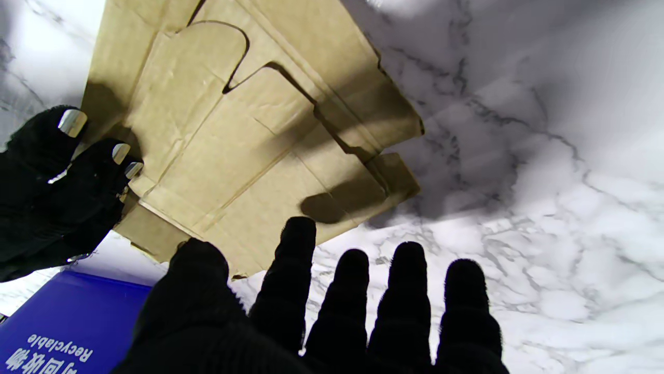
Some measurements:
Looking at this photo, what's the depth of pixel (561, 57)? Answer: about 0.106 m
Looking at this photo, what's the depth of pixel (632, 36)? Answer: about 0.097 m
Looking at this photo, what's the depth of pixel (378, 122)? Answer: about 0.132 m
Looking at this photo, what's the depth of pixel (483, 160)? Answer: about 0.142 m
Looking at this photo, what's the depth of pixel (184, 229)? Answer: about 0.219 m
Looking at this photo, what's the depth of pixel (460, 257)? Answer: about 0.197 m
